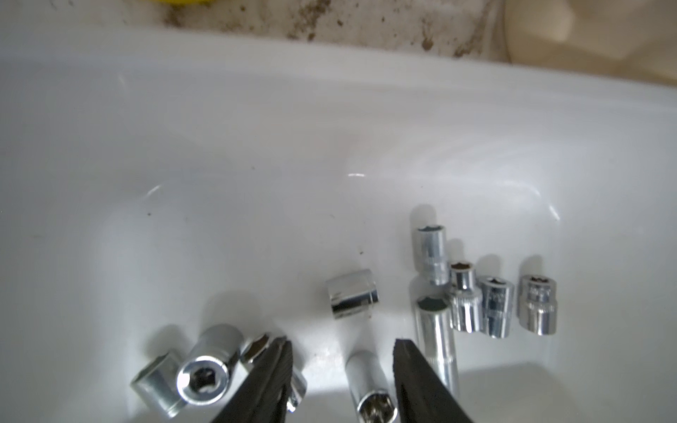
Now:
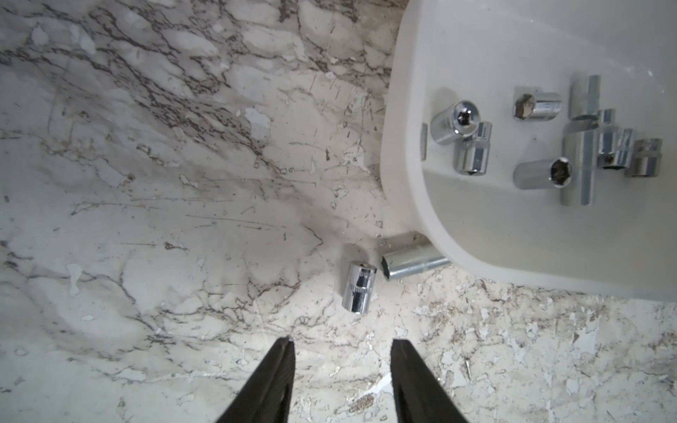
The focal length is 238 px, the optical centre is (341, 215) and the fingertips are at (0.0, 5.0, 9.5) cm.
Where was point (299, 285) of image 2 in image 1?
out of view
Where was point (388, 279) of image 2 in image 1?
out of view
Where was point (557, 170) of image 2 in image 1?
[377, 404]
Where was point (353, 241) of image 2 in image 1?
out of view
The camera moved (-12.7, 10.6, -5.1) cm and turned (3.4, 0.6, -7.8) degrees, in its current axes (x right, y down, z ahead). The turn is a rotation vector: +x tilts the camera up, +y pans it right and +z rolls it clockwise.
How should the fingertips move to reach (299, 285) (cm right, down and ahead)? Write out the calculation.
In image 1: out of view, so can't triangulate
Depth by eye ≈ 14.7 cm
Right of the camera ≈ -2.6 cm
Down from the camera ≈ 4.1 cm
Offset = (right, down, depth) − fingertips = (-2.6, 4.1, 14.7) − (0.0, 5.0, 9.5) = (-2.6, -0.9, 5.2) cm
Between the fingers? no
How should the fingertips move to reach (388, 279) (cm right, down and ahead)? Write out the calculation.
In image 1: out of view, so can't triangulate
Depth by eye ≈ 14.4 cm
Right of the camera ≈ 2.8 cm
Down from the camera ≈ 3.6 cm
Offset = (right, down, depth) − fingertips = (2.8, 3.6, 14.4) − (0.0, 5.0, 9.5) = (2.8, -1.4, 4.9) cm
Between the fingers? no
